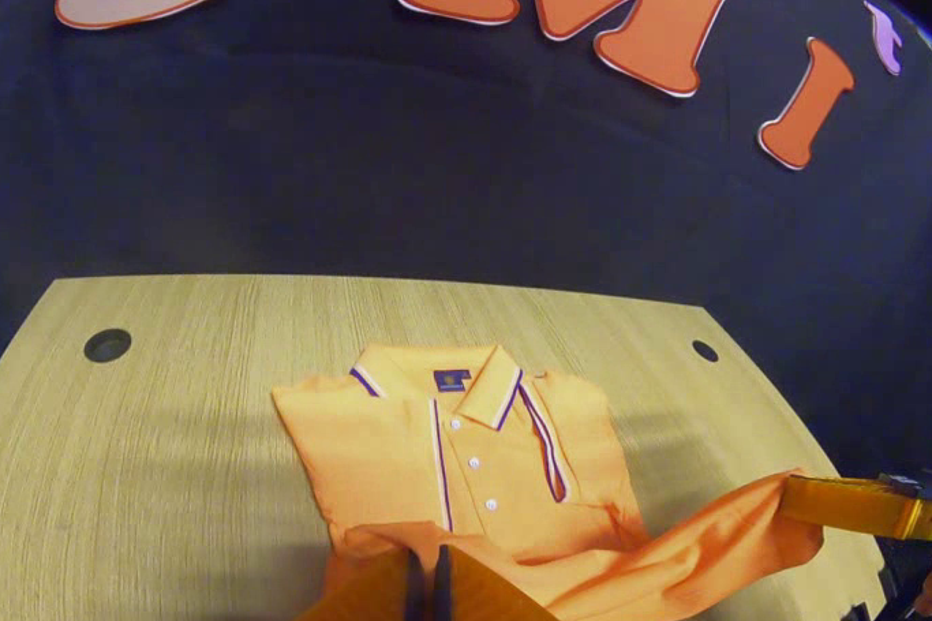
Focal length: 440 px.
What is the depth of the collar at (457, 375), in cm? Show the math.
Real span ≈ 15.9 cm
Edge pixels: (364, 350), (516, 392)
Span in the image = √((516 − 364)² + (392 − 350)²) = 158 px
Distance = focal length × real span ÷ span in the image = 440 × 15.9 ÷ 158 = 44.3 cm
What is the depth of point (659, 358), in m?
0.534
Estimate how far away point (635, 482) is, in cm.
36.4
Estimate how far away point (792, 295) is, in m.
0.528
